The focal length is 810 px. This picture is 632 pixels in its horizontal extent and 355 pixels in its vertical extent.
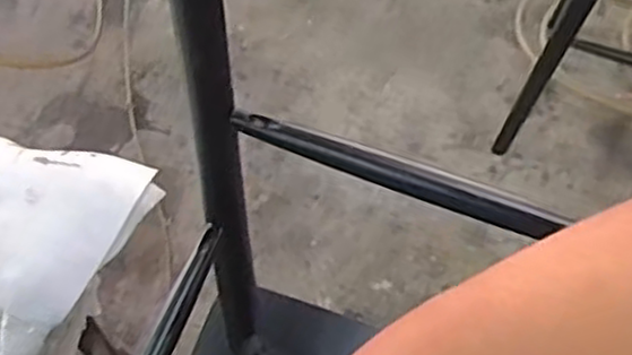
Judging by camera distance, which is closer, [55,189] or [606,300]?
[606,300]

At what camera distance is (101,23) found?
73.84 inches

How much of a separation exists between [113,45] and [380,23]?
63.5 cm

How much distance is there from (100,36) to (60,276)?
3.675ft

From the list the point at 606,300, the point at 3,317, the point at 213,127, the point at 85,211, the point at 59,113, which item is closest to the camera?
the point at 606,300

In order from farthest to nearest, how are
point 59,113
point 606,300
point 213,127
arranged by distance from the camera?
point 59,113 > point 213,127 > point 606,300

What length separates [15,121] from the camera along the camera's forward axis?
1709 mm

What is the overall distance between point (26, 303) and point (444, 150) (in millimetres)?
1166

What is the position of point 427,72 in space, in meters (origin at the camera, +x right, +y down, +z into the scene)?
(0.250, -0.237, 1.908)

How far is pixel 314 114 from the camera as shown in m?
1.86

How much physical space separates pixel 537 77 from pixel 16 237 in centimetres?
110.8

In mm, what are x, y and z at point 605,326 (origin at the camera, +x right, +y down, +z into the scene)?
(102, 53, 299)

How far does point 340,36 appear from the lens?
6.443 ft

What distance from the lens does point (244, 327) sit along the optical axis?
2.777 ft

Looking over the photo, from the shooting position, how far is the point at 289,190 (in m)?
1.69

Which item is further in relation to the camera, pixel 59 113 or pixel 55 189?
pixel 59 113

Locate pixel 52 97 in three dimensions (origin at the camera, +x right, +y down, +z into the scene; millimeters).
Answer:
(-584, -178, 1755)

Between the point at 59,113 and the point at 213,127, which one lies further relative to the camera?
the point at 59,113

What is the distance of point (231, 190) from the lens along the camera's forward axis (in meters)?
0.68

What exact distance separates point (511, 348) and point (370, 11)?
1.77 metres

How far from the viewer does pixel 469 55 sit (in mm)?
1926

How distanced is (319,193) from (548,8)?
73.7 centimetres

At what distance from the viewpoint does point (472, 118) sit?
1846mm
